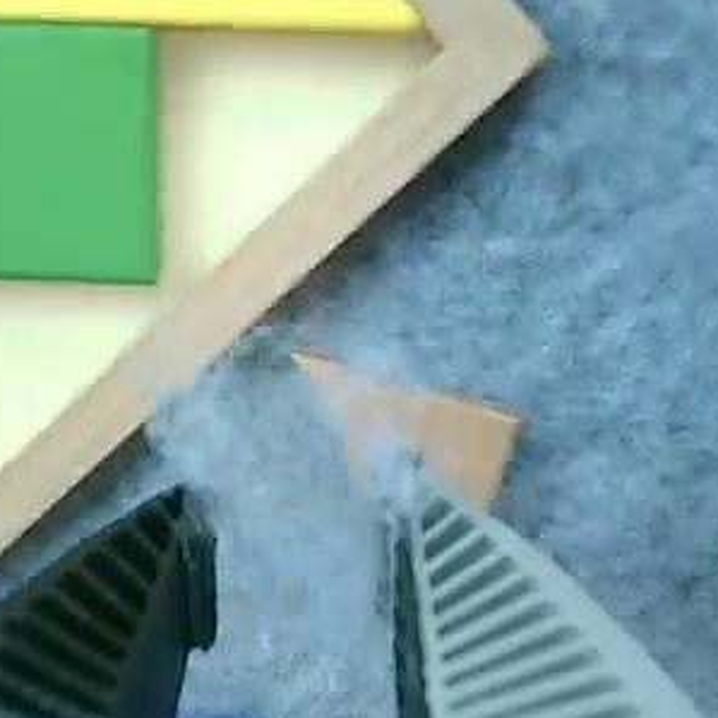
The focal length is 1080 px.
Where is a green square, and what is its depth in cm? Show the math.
Location: (27, 123)
Edges: (26, 25), (26, 277)
Size in pixels = 277 - 25 = 252 px
Real size ≈ 3.3 cm
Depth = focal length · real size / size in pixels = 1080 · 3.3 / 252 = 14.1 cm
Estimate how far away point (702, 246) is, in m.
0.15
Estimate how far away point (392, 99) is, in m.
0.14
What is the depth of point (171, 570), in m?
0.11
